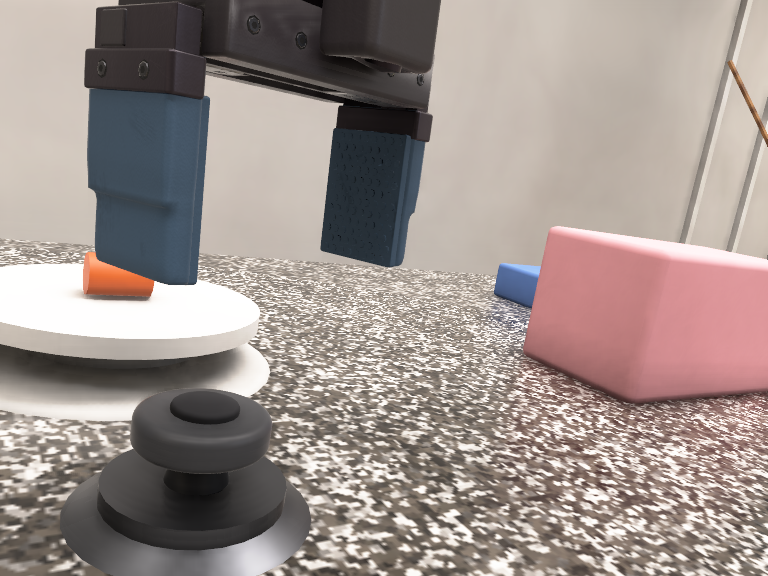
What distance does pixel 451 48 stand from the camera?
1.304m

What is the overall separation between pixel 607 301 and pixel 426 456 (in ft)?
0.844

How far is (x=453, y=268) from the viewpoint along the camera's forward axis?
1.448 metres

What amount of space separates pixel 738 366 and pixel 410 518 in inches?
17.35

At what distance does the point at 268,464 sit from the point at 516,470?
5.88 inches

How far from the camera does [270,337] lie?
1.774 ft

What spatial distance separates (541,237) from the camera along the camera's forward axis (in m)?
1.571

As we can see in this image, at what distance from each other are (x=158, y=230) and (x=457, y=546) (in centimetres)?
19.1

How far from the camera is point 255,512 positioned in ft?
0.828

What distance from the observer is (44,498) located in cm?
26.1

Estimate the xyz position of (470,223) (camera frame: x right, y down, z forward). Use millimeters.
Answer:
(195, -146, 1442)

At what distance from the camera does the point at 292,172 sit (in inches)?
46.78

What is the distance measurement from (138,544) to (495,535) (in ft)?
0.505

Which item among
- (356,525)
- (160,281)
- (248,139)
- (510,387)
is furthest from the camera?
(248,139)

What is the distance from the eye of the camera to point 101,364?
37.7 centimetres

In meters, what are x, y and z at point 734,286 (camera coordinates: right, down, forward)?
(0.307, -0.001, 0.559)

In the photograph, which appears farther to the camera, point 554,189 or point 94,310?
point 554,189

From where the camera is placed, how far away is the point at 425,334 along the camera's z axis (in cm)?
64.3

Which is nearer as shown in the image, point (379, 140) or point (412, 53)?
point (412, 53)

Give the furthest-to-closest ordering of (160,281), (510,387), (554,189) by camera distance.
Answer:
1. (554,189)
2. (510,387)
3. (160,281)

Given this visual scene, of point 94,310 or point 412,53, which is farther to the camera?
point 94,310

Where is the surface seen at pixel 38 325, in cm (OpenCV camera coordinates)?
(-18.5, 2.0, 34.1)

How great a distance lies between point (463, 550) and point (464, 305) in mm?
568
